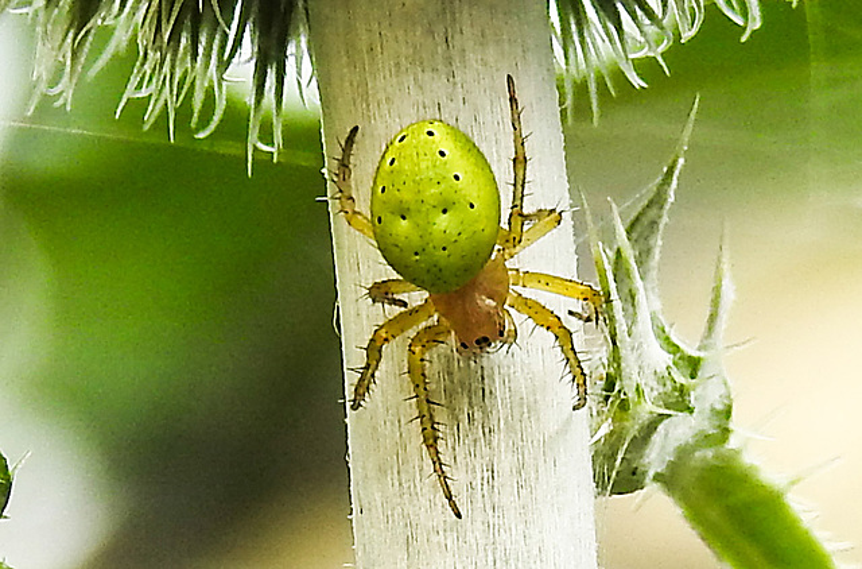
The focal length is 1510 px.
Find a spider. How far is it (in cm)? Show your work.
Pixel: (451, 258)
Edges: (427, 120), (459, 517)
Size in the image = √((459 − 427)² + (517 − 120)²) = 398 px
Physical size ≈ 1.1 cm
Distance from the camera = focal length × physical size / size in the image = 1510 × 1.1 / 398 = 4.2 cm
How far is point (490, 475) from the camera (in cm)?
4.3
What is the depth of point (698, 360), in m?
0.052
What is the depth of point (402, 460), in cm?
4.4
